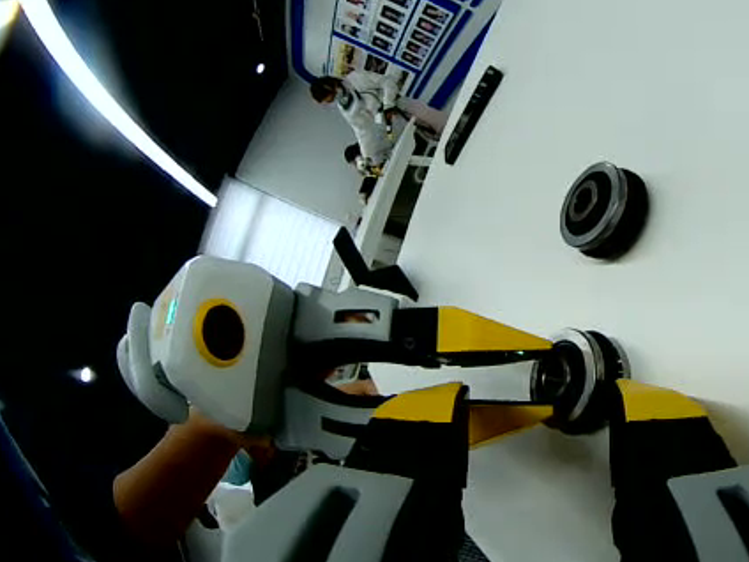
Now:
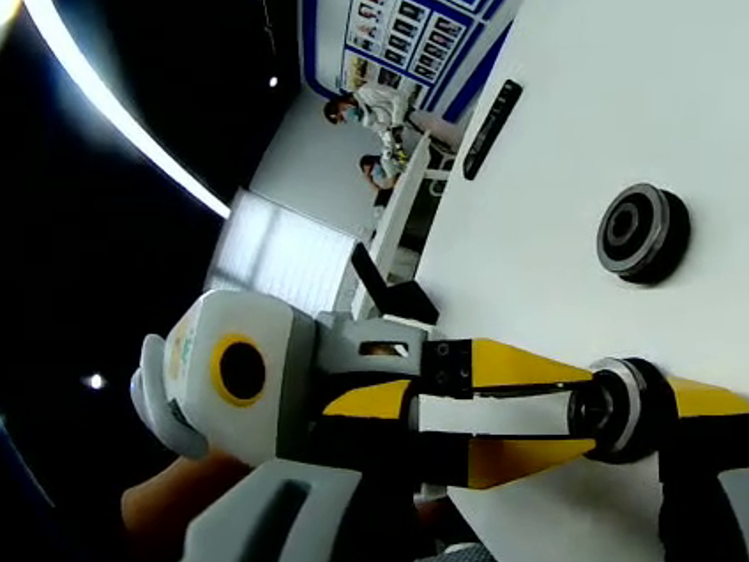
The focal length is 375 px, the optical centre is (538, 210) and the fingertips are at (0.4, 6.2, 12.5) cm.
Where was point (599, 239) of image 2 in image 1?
[562, 215]
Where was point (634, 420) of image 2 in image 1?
[589, 388]
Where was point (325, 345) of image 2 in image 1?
[303, 313]
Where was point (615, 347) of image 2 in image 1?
[574, 318]
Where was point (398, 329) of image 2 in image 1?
[370, 298]
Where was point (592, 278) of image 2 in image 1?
[555, 253]
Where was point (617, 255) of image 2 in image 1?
[577, 230]
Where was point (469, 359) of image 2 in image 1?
[435, 326]
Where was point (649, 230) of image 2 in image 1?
[606, 206]
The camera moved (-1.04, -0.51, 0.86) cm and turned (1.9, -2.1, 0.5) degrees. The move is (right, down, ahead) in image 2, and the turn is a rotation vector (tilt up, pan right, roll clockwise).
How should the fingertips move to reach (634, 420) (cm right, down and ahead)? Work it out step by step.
In image 1: (589, 388)
Lens distortion: too large to triangulate
Depth ≈ 11.0 cm
Right of the camera ≈ 3.2 cm
Down from the camera ≈ 7.1 cm
Offset = (right, down, depth) - fingertips = (3.2, 7.1, 11.0) - (0.4, 6.2, 12.5) = (2.8, 0.9, -1.5) cm
Between the fingers? maybe
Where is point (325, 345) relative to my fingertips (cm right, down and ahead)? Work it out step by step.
In image 1: (303, 313)
Lens distortion: too large to triangulate
Depth ≈ 14.5 cm
Right of the camera ≈ -9.9 cm
Down from the camera ≈ 6.3 cm
Offset = (right, down, depth) - fingertips = (-9.9, 6.3, 14.5) - (0.4, 6.2, 12.5) = (-10.3, 0.1, 2.0) cm
Between the fingers? no
